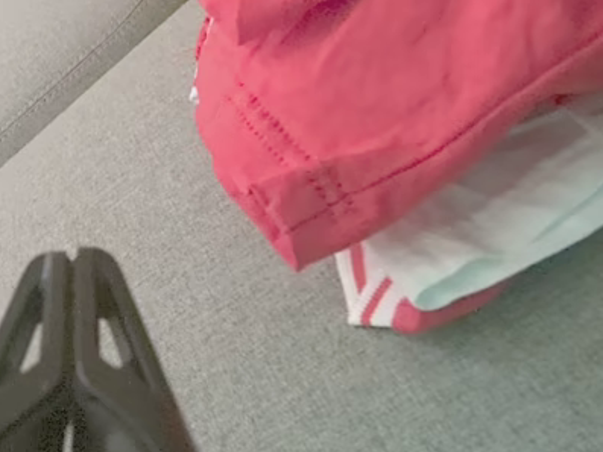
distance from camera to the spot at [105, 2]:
65.0 cm.
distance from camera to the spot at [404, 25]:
18.3 cm.
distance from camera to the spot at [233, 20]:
19.7 cm.
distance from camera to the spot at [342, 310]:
22.1 cm.
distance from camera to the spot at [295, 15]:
19.4 cm.
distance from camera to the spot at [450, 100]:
17.7 cm.
